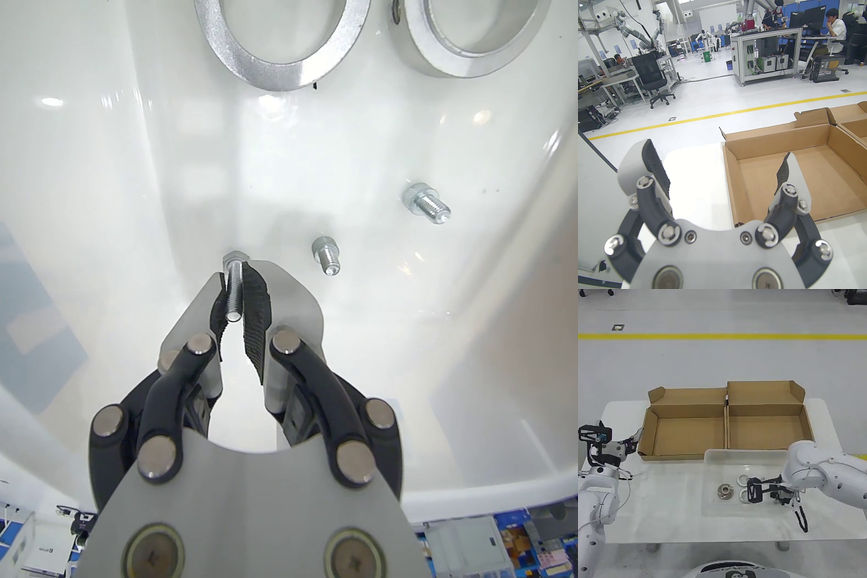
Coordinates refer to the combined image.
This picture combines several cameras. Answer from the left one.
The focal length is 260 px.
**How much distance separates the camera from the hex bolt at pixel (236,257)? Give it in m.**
0.134 m

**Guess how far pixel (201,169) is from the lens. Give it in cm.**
10.7 cm

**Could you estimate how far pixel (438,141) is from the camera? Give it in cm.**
10.8 cm

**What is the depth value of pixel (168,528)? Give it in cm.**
4.6 cm

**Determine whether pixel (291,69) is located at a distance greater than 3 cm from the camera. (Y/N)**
Y

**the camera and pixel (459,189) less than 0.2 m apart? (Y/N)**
Y

